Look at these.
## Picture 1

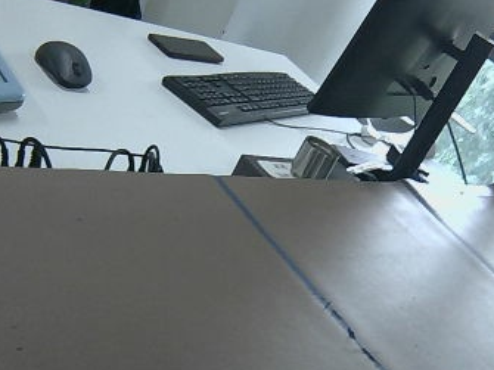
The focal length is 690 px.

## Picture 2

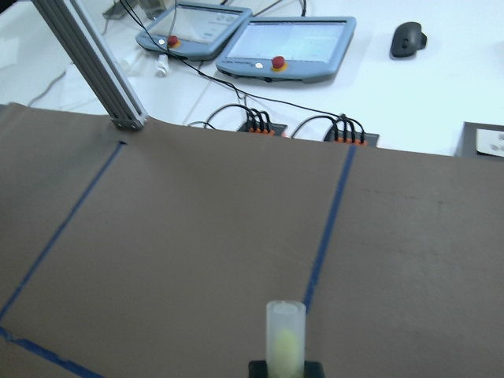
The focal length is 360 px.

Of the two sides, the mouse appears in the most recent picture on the right.
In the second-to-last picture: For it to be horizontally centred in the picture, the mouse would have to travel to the right.
